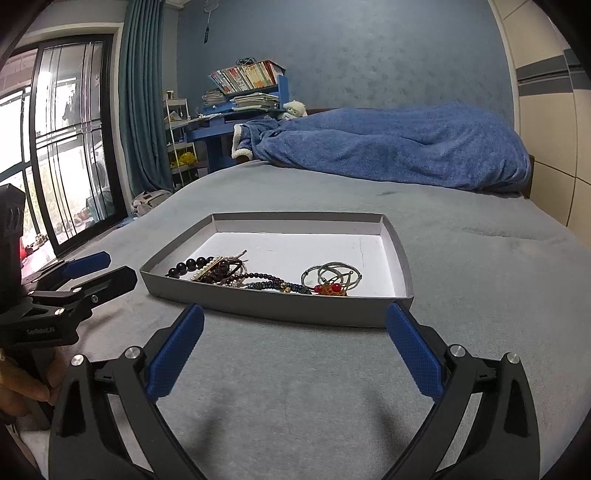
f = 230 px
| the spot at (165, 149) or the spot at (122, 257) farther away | spot at (165, 149) |
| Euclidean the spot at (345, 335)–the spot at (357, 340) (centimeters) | 1.2 |
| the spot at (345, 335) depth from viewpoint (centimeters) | 18.3 |
